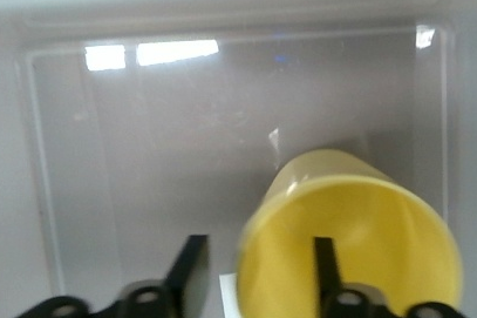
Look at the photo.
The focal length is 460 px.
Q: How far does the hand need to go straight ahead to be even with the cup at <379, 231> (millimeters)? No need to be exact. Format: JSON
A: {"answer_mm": 60}
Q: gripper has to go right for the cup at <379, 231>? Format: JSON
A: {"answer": true}
